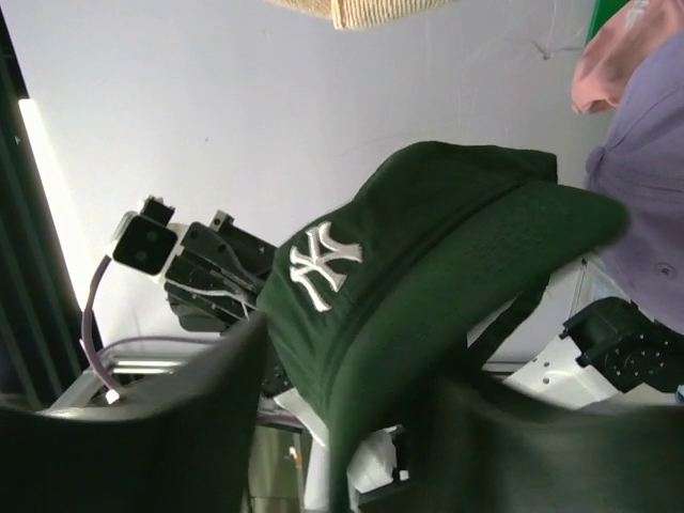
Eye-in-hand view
Work out how far the point at <129, 362> is from the camera's viewpoint. A rough figure will do. Answer in a sentence.
The distance from the camera to the point at <129, 362> is 86 cm.

Tell me by how much the point at <235, 97> is farther from the camera than the point at <402, 385>. A rough figure will do. Answer in a sentence.
Measured from the camera, the point at <235, 97> sits behind the point at <402, 385> by 55 cm.

As seen in the photo, which lies farther from the camera: the point at <564, 361> or the point at <548, 15>? Answer in a sentence.
Of the point at <564, 361> and the point at <548, 15>, the one with the larger depth is the point at <548, 15>.

The point at <114, 237> is less than 70 cm from camera, true?
yes

What distance is the point at <200, 175> from the camera at? A rough figure will do. Answer in a sentence.
The camera sees the point at <200, 175> at a depth of 71 cm.

What is the direct line distance between the point at <402, 385> and the point at <129, 362>? A rough figure will do. Answer in a sentence.
The distance from the point at <402, 385> to the point at <129, 362> is 90 cm.

